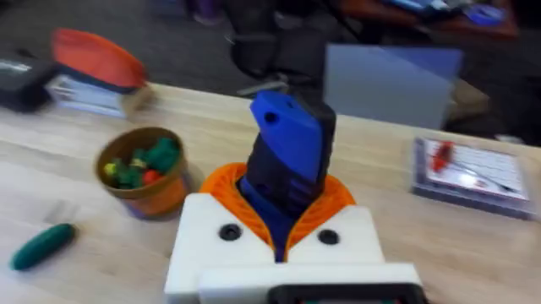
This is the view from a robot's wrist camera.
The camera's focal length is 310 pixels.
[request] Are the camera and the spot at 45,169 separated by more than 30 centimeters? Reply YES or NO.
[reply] YES
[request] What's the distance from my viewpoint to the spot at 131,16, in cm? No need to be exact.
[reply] Around 294 centimeters.
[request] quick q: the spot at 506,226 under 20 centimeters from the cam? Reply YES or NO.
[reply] NO
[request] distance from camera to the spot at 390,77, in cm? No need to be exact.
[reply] Around 155 centimeters.
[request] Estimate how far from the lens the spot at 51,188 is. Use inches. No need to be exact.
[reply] It's 23 inches away.
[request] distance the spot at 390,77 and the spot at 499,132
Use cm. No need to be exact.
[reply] Roughly 98 centimeters in a straight line.
